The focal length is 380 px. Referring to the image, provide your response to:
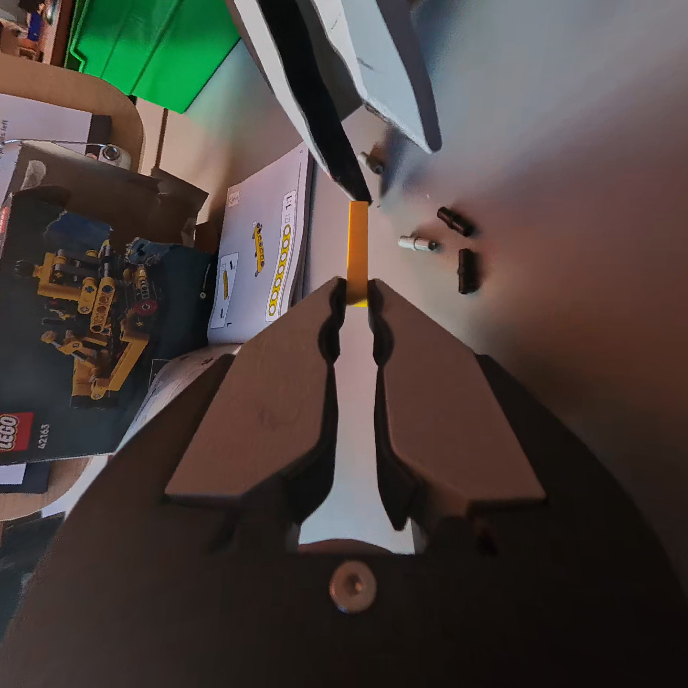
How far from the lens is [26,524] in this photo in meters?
1.82

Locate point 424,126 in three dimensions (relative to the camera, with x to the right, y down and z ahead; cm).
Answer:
(2.4, -6.5, 10.9)

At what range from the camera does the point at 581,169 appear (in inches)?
4.46

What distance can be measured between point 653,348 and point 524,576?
79mm

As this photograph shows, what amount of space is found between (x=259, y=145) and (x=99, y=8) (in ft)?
0.56

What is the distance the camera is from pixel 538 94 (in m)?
0.12

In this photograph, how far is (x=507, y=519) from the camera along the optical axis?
63 millimetres

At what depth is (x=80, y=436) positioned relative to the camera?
23.6 centimetres

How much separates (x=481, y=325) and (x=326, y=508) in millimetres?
110

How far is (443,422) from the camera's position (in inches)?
3.08

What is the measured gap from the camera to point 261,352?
9.7 centimetres

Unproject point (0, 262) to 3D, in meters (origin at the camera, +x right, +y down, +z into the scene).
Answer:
(-0.178, -0.044, 0.204)

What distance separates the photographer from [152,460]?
7.3 cm

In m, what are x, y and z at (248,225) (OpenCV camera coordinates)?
(-0.065, -0.083, 0.263)

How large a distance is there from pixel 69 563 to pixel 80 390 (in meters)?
0.21

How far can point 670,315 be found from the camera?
96mm

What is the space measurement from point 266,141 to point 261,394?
23.9cm
